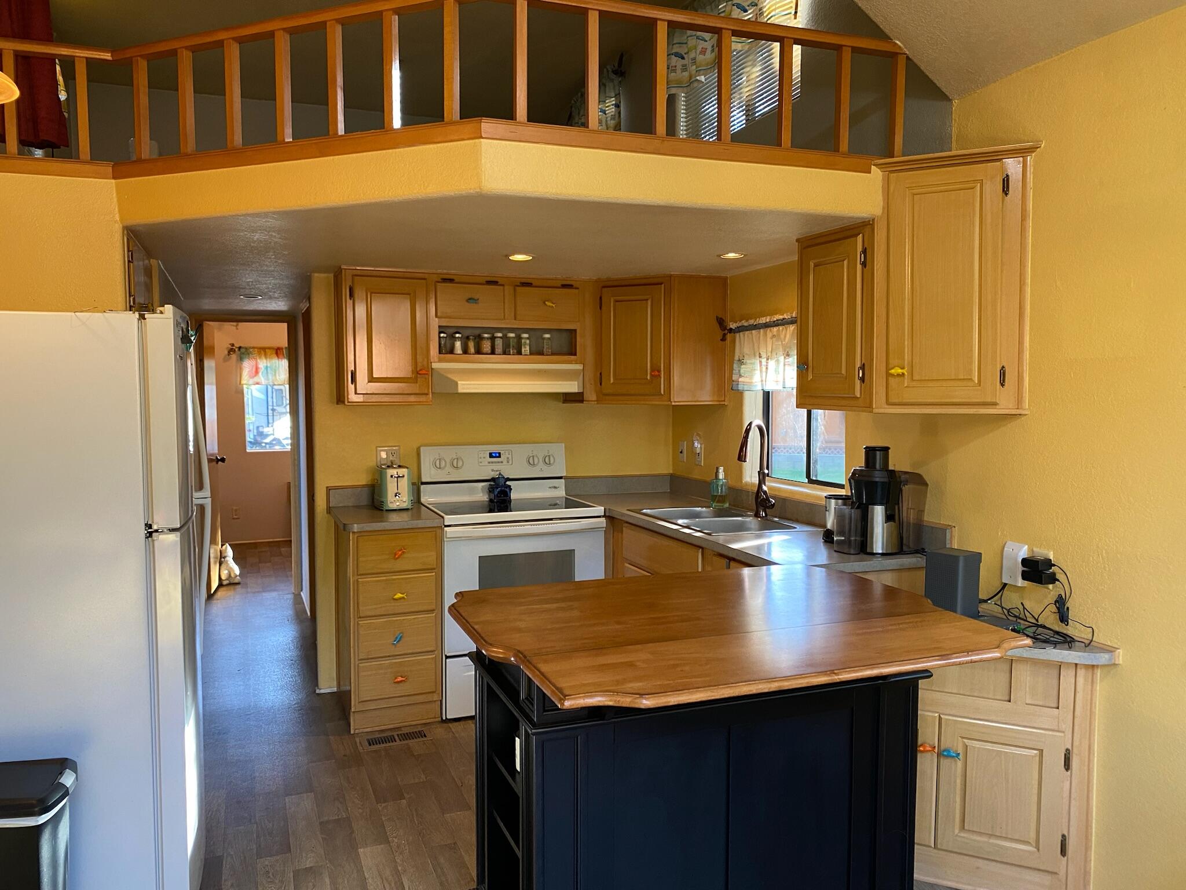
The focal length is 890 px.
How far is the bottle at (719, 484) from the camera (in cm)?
433.3
